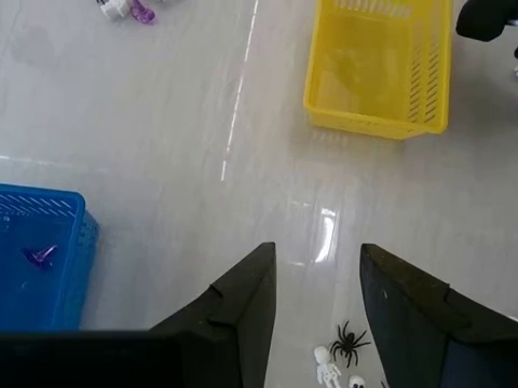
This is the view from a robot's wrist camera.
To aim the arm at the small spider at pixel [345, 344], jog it 3.6 cm to the right and 15.4 cm down.
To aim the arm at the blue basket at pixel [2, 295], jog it 23.0 cm to the left and 10.7 cm down.
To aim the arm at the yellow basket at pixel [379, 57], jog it 7.7 cm to the right and 6.8 cm up.
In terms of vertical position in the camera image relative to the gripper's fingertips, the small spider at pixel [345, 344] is further down.
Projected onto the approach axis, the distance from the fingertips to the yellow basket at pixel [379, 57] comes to 26.7 cm.
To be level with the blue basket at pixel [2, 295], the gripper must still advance 12.7 cm.
